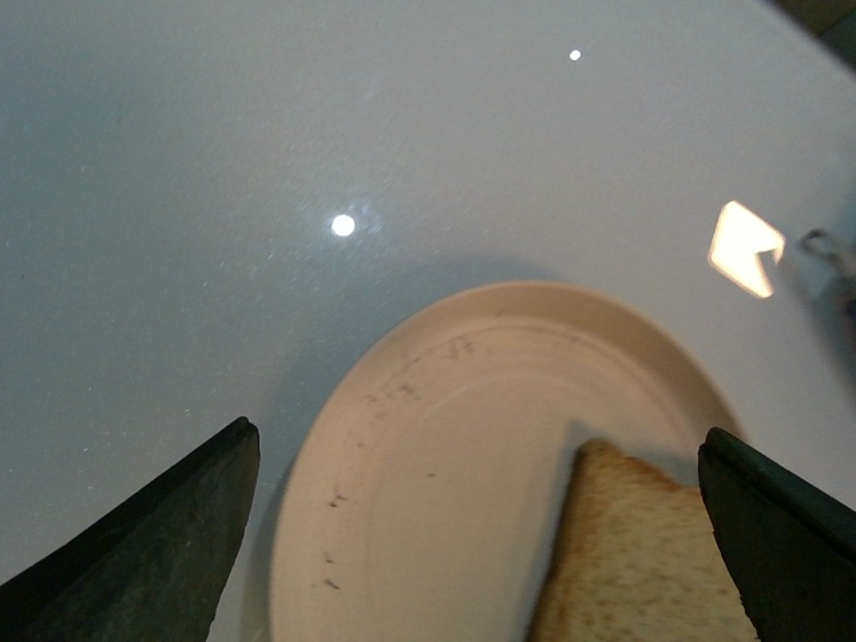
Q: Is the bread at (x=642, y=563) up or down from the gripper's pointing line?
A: down
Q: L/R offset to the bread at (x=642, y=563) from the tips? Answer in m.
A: right: 0.079 m
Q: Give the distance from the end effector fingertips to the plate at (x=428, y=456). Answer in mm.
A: about 126 mm
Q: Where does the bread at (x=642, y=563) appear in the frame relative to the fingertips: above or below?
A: below
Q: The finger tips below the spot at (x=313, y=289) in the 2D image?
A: yes
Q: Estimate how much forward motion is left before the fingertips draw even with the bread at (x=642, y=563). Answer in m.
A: about 0.061 m
